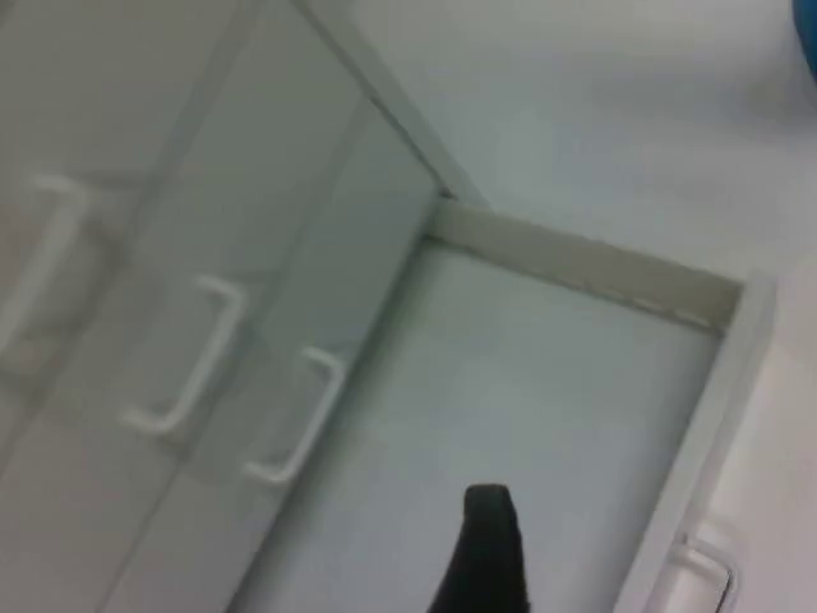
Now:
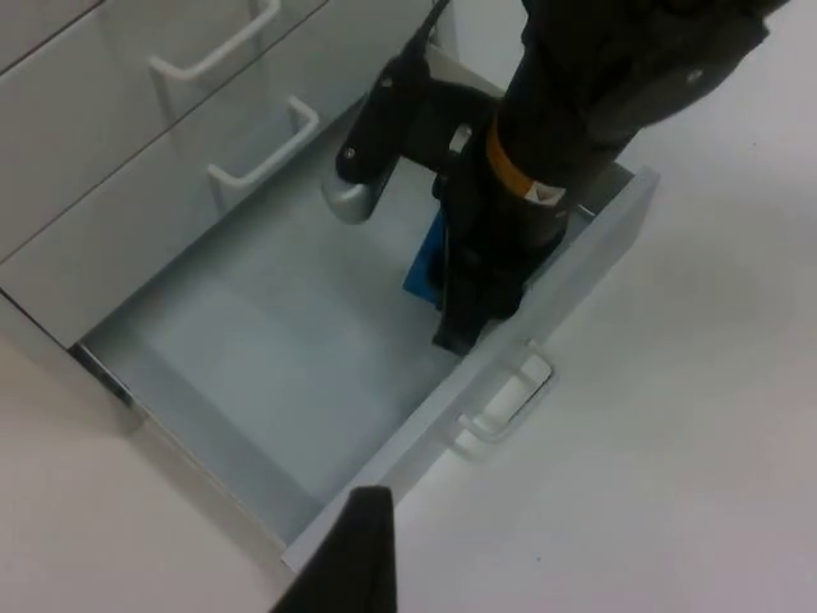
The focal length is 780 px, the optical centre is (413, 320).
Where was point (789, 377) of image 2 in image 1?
out of view
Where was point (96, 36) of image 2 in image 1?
[53, 434]
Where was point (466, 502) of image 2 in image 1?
out of view
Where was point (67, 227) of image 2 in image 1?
out of view
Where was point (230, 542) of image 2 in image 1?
out of view
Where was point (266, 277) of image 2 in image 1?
[361, 513]
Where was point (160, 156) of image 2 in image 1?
[184, 493]
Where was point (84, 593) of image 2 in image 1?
out of view
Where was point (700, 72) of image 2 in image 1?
moved
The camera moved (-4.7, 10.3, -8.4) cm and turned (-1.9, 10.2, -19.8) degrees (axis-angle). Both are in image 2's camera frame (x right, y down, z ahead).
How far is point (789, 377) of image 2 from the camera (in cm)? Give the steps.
Same point in image 1: out of view, so can't triangulate
Depth by eye ≈ 47.5 cm
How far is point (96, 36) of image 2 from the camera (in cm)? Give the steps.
Same point in image 1: (53, 434)
Lens distortion: small
Corrected for the turn = (53, 434) rotated by (1.9, -10.2, 19.8) degrees = (-145, 251)
Shift in x = -145 − 96 = -241 px
Pixels from centre = -145 − 413 = -558 px
Depth = (focal length × move right − pixels from centre × move ahead) ÷ shift = (780 × (-4.7) − (-558) × (-8.4)) ÷ (-241) = (-3666 − 4687.2) ÷ (-241) = -8353.2 ÷ (-241) = 34.7 cm
